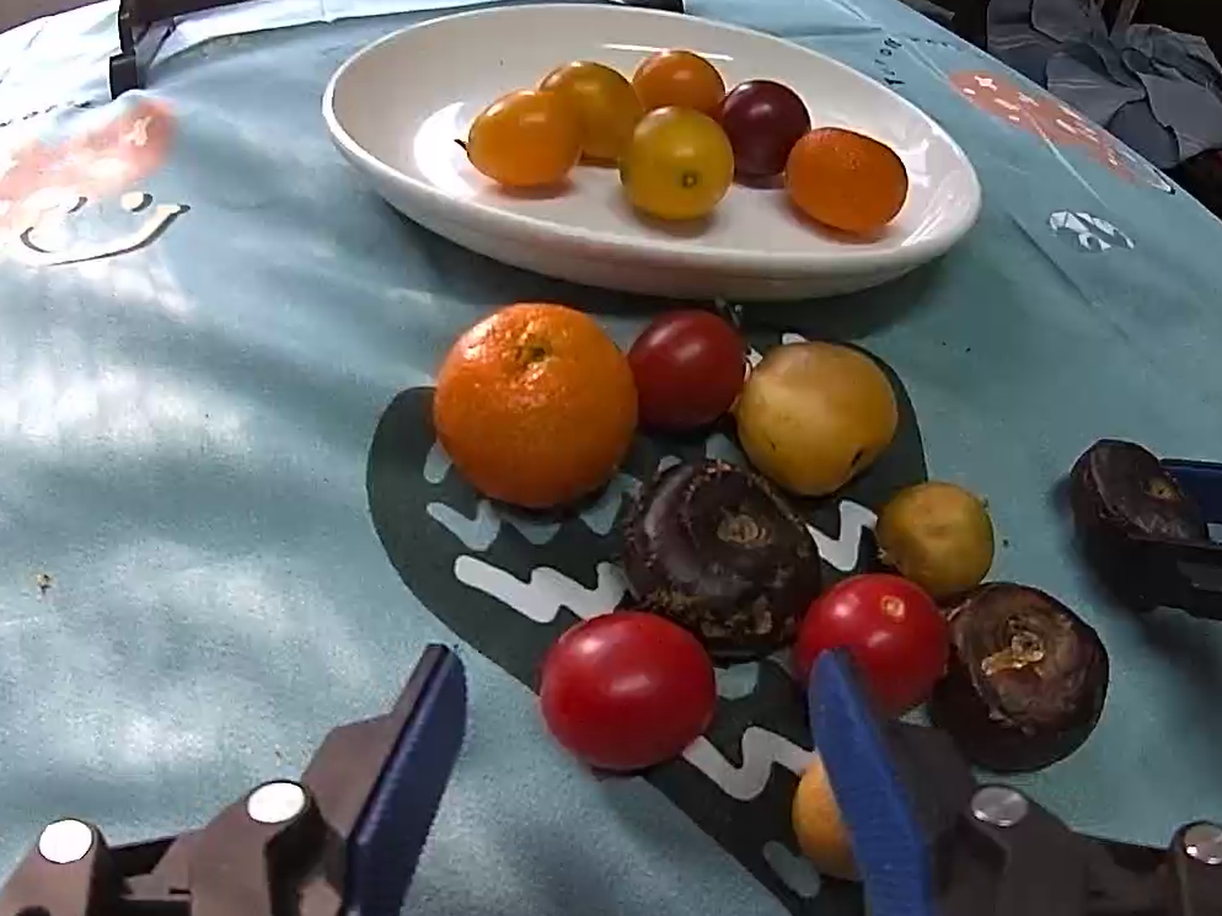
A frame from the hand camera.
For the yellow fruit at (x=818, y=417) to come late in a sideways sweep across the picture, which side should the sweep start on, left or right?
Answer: left
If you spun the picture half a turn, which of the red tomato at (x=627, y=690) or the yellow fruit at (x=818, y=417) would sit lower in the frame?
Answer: the yellow fruit
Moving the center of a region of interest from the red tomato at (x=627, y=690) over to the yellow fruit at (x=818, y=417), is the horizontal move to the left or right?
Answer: right
